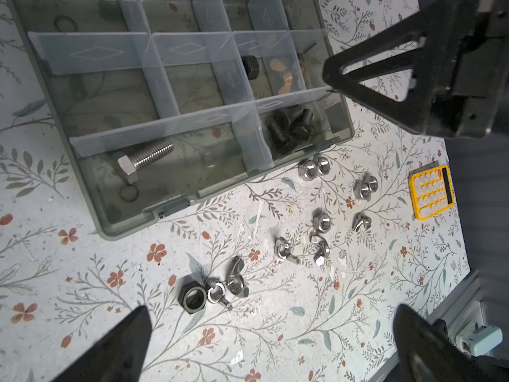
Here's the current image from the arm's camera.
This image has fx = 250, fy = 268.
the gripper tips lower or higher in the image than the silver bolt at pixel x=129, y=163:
lower
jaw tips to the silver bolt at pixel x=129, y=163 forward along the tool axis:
0.126 metres
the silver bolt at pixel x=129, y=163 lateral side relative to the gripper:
left
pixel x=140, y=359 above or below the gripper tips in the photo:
below
